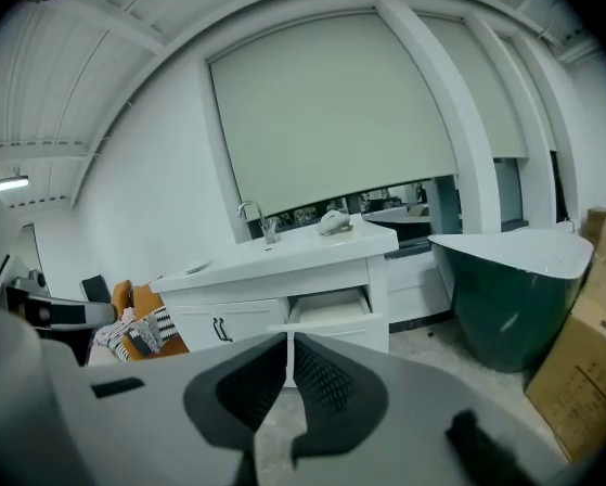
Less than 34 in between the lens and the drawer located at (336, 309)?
Yep
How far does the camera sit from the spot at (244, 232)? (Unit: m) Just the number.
1.161
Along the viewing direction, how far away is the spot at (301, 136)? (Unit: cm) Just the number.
101.6
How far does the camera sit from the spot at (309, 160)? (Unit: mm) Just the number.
1044
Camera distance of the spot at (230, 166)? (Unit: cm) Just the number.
113.7
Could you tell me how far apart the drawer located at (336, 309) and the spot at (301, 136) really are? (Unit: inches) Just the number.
42.4
